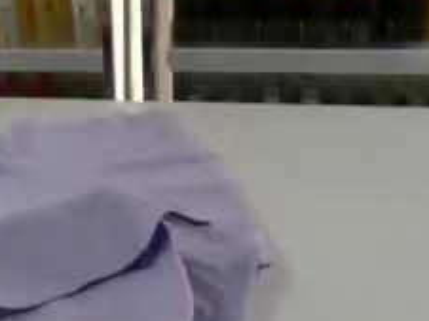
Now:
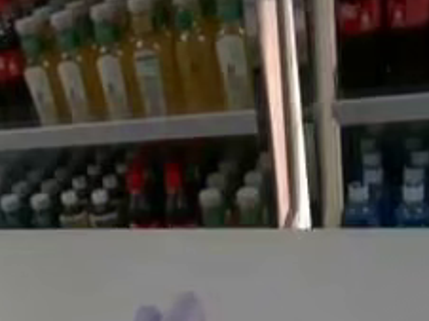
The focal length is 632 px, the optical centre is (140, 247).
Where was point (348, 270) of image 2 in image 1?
[177, 123]
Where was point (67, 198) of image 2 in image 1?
out of view
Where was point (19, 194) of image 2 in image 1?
out of view
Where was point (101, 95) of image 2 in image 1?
out of view
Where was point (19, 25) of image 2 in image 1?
out of view
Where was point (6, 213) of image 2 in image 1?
out of view
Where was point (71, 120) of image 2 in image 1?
out of view
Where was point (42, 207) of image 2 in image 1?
out of view
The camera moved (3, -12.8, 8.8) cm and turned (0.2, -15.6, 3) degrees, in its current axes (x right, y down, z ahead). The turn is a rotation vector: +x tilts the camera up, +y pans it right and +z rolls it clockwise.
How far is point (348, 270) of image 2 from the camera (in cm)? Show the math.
In image 1: (177, 123)
Lens distortion: small
Corrected for the turn = (177, 123) rotated by (-0.2, 15.6, -3) degrees = (350, 112)
Shift in y = 112 − 270 = -158 px
Pixels from centre = 112 − 247 = -135 px
Depth = (focal length × move down − pixels from centre × move ahead) ÷ shift = (632 × (-12.8) − (-135) × 8.8) ÷ (-158) = (-8089.6 − (-1188)) ÷ (-158) = -6901.6 ÷ (-158) = 43.7 cm
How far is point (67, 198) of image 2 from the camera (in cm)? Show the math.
In image 1: out of view, so can't triangulate
Estimated depth ≈ 122.8 cm
